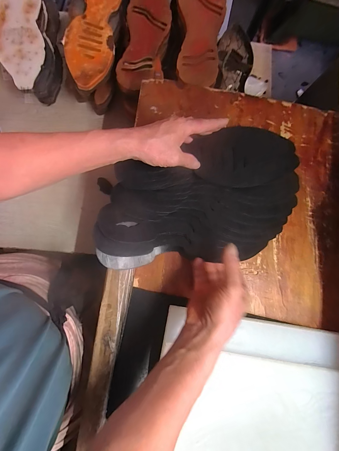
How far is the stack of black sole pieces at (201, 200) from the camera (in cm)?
38.2
